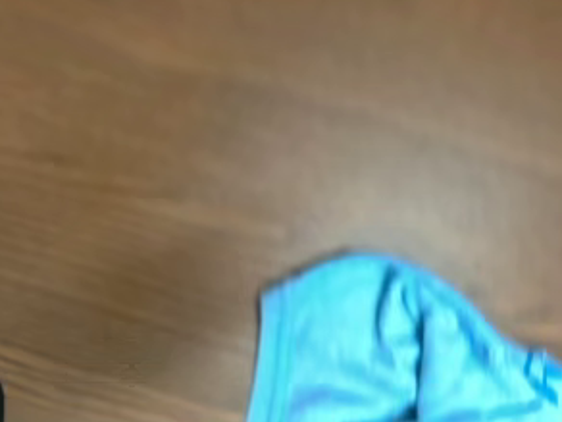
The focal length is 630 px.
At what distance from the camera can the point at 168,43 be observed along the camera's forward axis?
413 mm

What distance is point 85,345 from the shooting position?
397mm

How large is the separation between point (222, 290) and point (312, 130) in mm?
120

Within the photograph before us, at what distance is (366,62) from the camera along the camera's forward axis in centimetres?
42.1

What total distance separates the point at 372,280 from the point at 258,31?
18.2 cm

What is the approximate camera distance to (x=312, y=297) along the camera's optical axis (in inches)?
16.07

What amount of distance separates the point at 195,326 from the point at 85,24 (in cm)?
21.0

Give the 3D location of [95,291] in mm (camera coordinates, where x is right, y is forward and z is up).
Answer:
(-116, 400, -50)

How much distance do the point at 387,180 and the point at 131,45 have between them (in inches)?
7.55

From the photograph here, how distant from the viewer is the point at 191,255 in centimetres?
40.5

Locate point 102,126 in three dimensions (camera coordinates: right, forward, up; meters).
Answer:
(-0.115, 0.406, 0.055)

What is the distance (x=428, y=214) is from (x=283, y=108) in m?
0.120

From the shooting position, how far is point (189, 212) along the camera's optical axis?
407mm

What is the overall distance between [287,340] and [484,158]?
0.180m

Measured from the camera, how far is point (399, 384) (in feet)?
1.340

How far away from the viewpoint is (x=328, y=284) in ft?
1.344

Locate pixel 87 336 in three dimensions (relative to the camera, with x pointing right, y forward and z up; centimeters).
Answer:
(-12.0, 39.8, -7.7)

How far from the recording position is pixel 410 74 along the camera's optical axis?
42.3 centimetres
